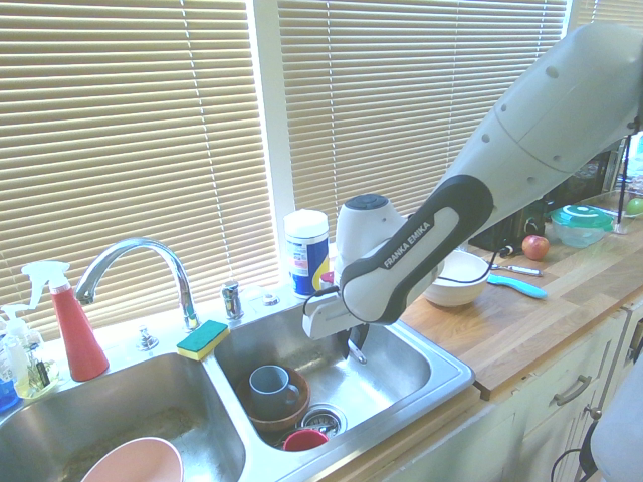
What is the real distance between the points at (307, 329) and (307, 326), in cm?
0.6
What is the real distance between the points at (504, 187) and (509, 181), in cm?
0.8
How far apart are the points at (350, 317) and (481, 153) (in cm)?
40.0
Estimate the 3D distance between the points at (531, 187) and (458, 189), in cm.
7.5
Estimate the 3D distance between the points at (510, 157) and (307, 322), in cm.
43.3
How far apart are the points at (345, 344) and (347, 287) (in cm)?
26.4
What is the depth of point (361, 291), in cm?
53.0
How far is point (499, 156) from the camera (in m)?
0.413
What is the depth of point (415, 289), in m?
0.550
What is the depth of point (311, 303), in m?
0.684
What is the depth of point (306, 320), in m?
0.704
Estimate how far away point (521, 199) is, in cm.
42.8
